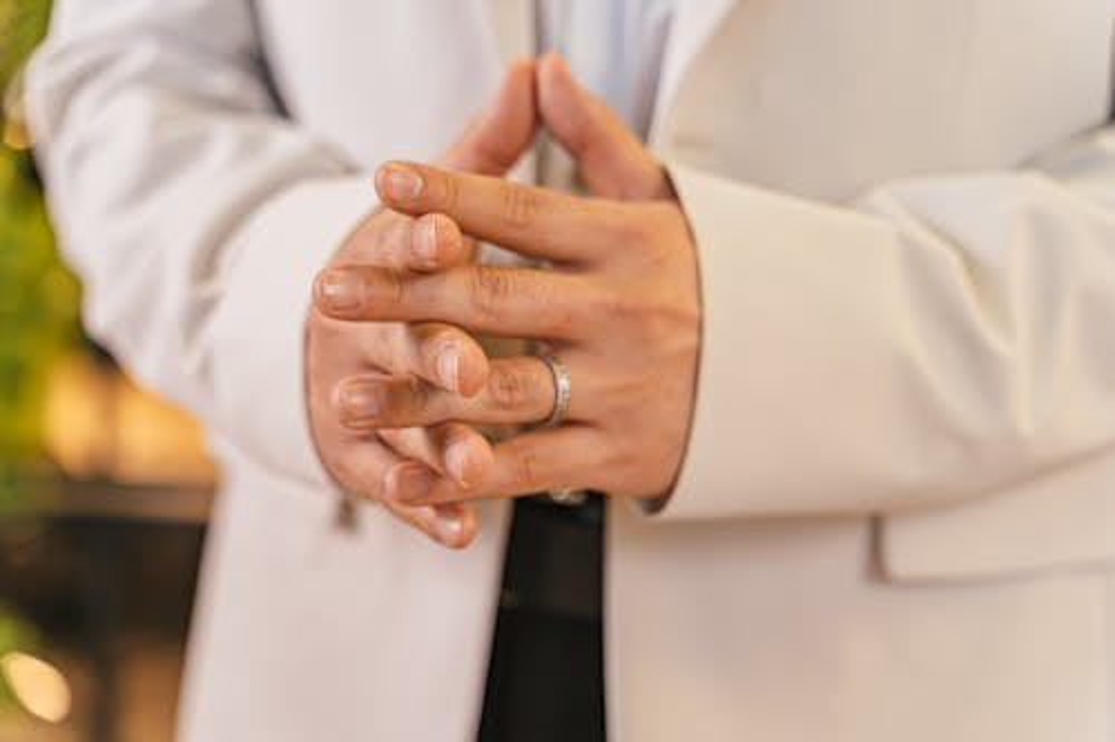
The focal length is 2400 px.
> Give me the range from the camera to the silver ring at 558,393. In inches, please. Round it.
29 in.
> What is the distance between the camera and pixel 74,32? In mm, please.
929 mm.
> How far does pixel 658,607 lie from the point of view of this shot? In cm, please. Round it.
81 cm.
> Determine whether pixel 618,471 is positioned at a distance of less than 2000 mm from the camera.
Yes.
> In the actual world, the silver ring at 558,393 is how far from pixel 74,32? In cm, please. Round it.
31 cm.
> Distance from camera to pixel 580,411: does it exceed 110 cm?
No.
